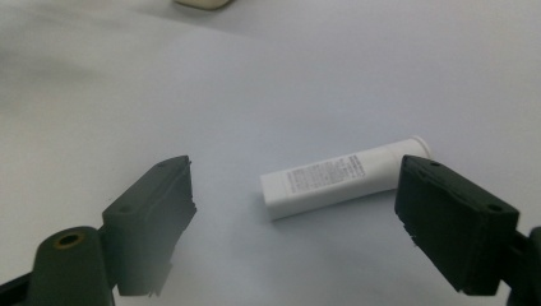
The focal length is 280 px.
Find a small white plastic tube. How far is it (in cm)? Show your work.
Location: (303, 188)
Edges: (264, 198), (430, 156)
Size in pixels = √((430 - 264)² + (198 - 156)²) = 171 px
Actual size ≈ 8.7 cm
Distance from the camera = focal length × actual size / size in pixels = 280 × 8.7 / 171 = 14.2 cm
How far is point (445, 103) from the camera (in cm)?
19.3
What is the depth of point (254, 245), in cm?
14.5
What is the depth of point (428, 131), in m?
0.180
